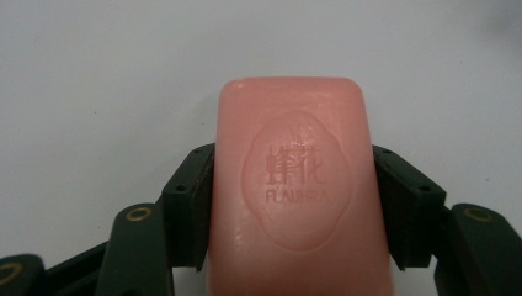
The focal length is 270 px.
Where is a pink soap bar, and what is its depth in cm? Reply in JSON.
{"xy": [298, 244], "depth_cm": 7.2}
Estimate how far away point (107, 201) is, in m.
0.106
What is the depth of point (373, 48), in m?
0.132
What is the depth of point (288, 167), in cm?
7.8
